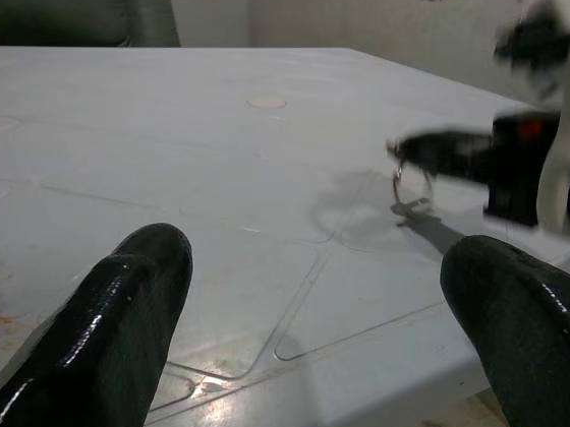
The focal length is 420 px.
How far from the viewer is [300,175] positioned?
0.349 m

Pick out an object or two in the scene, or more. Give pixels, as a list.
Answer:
- thin key ring (411, 185)

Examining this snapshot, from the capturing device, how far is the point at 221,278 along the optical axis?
0.229 meters

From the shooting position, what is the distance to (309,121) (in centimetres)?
47.7

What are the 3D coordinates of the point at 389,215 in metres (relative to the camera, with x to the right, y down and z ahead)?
(0.075, 0.001, 0.298)

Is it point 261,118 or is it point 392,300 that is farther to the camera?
point 261,118

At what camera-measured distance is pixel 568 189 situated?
0.628 ft

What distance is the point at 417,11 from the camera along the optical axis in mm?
975

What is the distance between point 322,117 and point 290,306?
32.4 centimetres

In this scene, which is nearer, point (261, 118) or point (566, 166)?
point (566, 166)

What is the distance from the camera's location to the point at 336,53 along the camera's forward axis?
0.871 metres

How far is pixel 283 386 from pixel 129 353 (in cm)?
11.7

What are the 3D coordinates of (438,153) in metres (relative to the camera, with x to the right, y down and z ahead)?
(0.094, -0.037, 0.254)

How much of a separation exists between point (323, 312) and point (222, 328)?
51mm

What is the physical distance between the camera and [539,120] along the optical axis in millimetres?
208

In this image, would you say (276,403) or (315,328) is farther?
(315,328)

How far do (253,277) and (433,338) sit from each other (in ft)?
0.320

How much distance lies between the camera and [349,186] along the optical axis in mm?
336
